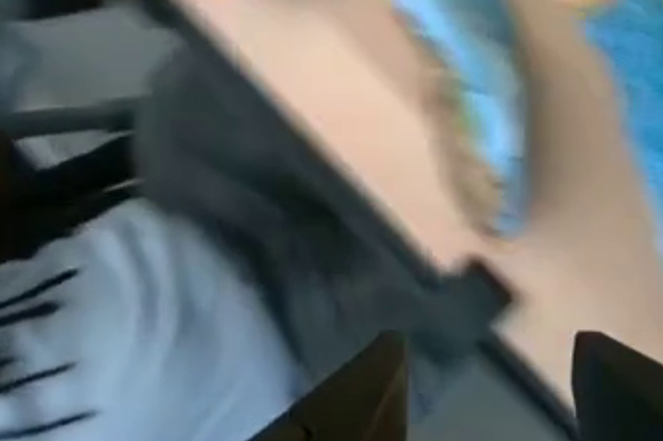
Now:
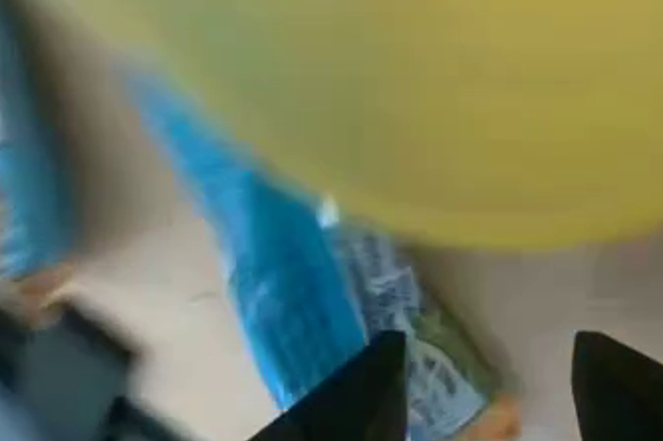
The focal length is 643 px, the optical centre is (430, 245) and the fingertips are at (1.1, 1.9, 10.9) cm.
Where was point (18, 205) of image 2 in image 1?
[515, 193]
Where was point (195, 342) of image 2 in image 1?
[567, 295]
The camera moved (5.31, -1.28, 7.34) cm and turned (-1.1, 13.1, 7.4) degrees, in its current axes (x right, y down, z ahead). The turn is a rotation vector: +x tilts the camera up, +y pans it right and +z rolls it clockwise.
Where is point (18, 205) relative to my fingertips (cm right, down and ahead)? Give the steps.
In image 1: (515, 193)
Lens distortion: small
With the camera's turn undone = (515, 193) rotated by (1.1, -13.1, -7.4) degrees = (360, 180)
Shift in x = 360 - 18 = 342 px
Pixels from centre = 360 - 430 = -70 px
Depth = (focal length × move right - pixels from centre × move ahead) / shift = (643 × 5.31 - (-70) × 7.34) / 342 = (3414.33 - (-513.8)) / 342 = 3928.13 / 342 = 11.5 cm
Right of the camera = (x - centre x) × depth / focal length = (18 - 430) × 11.5 / 643 = -7.4 cm
Down from the camera = (y - centre y) × depth / focal length = (205 - 245) × 11.5 / 643 = -0.7 cm
Offset = (right, down, depth) - fingertips = (-7.4, -0.7, 11.5) - (1.1, 1.9, 10.9) = (-8.5, -2.6, 0.6) cm
Between the fingers? no
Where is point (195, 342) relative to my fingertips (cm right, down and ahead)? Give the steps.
In image 1: (567, 295)
Lens distortion: small
With the camera's turn undone = (567, 295) rotated by (1.1, -13.1, -7.4) degrees = (423, 273)
Shift in x = 423 - 195 = 228 px
Pixels from centre = 423 - 430 = -7 px
Depth = (focal length × move right - pixels from centre × move ahead) / shift = (643 × 5.31 - (-7) × 7.34) / 228 = (3414.33 - (-51.38)) / 228 = 3465.71 / 228 = 15.2 cm
Right of the camera = (x - centre x) × depth / focal length = (195 - 430) × 15.2 / 643 = -5.6 cm
Down from the camera = (y - centre y) × depth / focal length = (342 - 245) × 15.2 / 643 = 2.3 cm
Offset = (right, down, depth) - fingertips = (-5.6, 2.3, 15.2) - (1.1, 1.9, 10.9) = (-6.7, 0.4, 4.3) cm
Between the fingers? no
